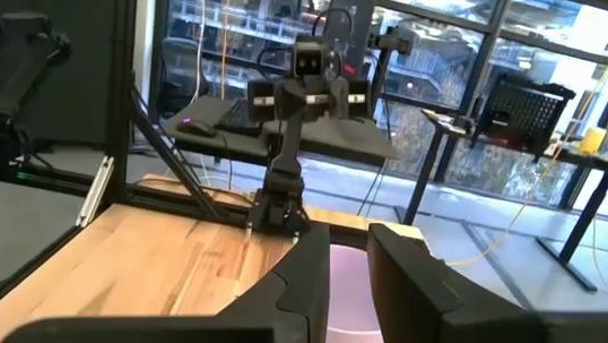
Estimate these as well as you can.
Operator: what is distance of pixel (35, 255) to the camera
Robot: Approximately 2.0 feet.
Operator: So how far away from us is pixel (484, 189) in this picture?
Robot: Approximately 13.8 feet.
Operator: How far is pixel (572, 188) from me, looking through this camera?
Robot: Approximately 13.5 feet.
